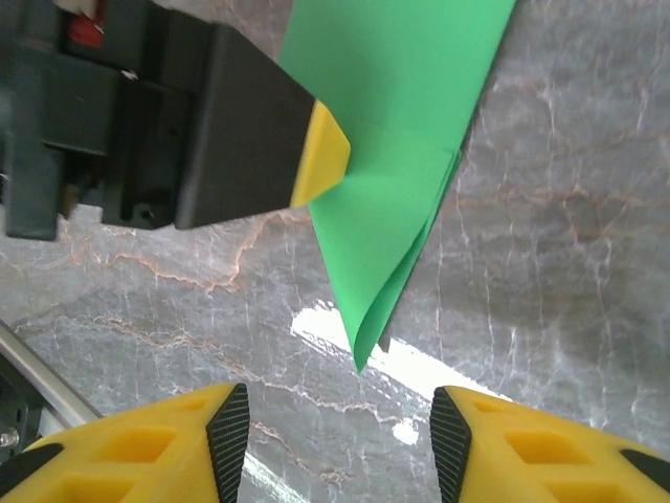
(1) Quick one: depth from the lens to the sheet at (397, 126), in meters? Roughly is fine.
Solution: It's 0.16 meters away.
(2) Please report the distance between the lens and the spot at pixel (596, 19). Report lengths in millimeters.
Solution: The camera is 126 millimeters from the spot at pixel (596, 19).
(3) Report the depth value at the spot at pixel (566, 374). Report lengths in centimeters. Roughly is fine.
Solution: Looks like 13 centimeters.
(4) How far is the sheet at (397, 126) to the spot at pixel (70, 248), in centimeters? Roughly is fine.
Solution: About 24 centimeters apart.
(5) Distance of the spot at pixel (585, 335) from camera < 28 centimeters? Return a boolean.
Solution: true
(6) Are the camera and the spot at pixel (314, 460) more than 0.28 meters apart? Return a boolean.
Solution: false
